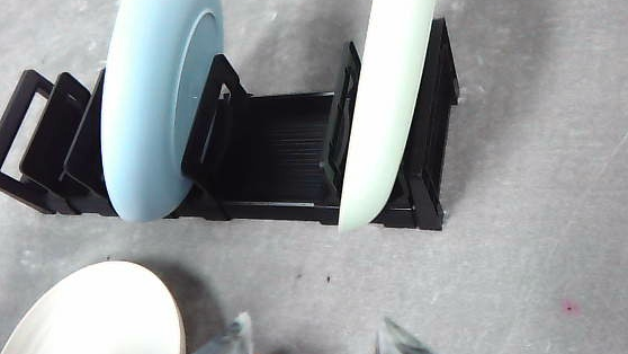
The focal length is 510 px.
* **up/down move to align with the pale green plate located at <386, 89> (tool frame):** Up: 5.1 cm
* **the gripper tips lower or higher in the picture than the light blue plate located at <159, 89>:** Lower
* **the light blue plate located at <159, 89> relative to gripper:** Left: 8.9 cm; up: 4.4 cm; forward: 19.1 cm
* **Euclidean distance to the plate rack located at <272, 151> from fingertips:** 32.6 cm
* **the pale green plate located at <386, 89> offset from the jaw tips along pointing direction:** 11.8 cm
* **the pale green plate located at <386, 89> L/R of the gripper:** Right
